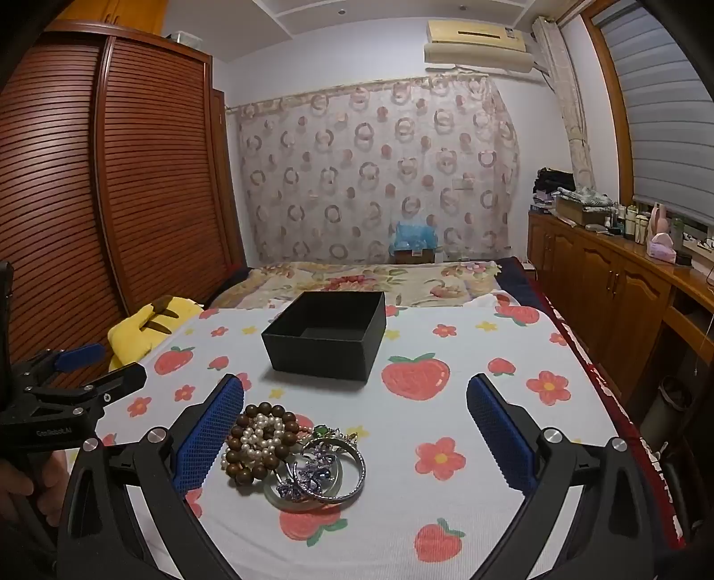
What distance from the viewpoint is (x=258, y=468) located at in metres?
0.185

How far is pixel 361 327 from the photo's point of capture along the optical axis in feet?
1.344

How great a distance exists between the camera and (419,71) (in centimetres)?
155.9

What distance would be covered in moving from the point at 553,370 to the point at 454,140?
205.0 centimetres

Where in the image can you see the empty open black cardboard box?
(328, 335)

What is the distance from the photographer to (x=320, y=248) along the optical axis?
2.307 m

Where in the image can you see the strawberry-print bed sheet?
[446,423]

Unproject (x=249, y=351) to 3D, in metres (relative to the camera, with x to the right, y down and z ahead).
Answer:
(-0.159, 0.076, 0.387)

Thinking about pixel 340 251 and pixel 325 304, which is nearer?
pixel 325 304

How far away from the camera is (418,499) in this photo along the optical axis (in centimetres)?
16.8

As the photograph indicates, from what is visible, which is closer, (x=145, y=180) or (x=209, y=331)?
(x=209, y=331)

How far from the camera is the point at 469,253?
81.50 inches

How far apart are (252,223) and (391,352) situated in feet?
7.618

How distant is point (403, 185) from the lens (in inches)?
78.60

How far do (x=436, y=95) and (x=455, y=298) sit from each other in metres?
1.666

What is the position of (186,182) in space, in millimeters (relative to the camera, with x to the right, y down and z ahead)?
(-792, -555, 1021)

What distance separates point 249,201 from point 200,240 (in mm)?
1225

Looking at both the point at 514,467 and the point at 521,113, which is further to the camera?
the point at 521,113

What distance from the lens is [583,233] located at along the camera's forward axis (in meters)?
1.124
